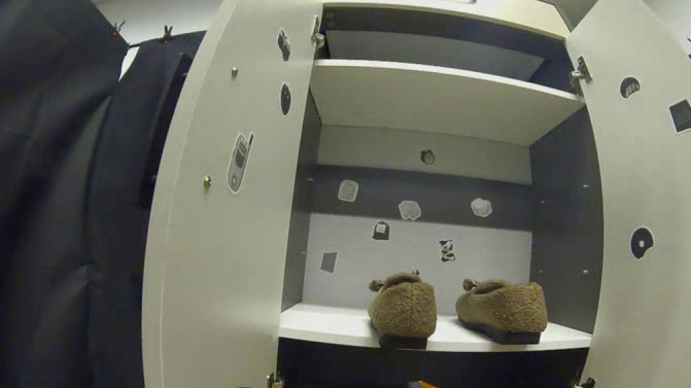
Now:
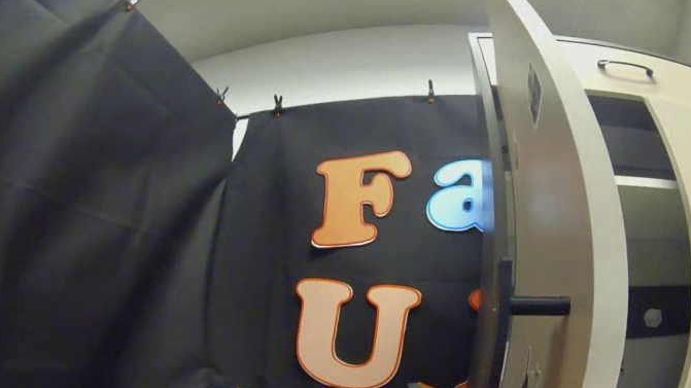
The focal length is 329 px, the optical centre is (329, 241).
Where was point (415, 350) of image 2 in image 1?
hidden
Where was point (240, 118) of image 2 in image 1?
[132, 46]
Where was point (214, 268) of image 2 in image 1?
[94, 175]
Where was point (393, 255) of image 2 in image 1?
hidden
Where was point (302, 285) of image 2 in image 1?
hidden
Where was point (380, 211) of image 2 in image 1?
hidden
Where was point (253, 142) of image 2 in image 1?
[140, 65]
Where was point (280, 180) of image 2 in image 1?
[158, 95]
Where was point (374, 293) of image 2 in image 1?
hidden
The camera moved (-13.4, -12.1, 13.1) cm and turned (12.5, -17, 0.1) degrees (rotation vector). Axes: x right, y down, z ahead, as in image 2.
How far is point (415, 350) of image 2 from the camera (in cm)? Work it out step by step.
In image 1: hidden, so can't triangulate
Estimated depth ≈ 79.4 cm
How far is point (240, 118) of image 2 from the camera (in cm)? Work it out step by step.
In image 1: (132, 46)
Lens distortion: too large to triangulate
Estimated depth ≈ 129.4 cm
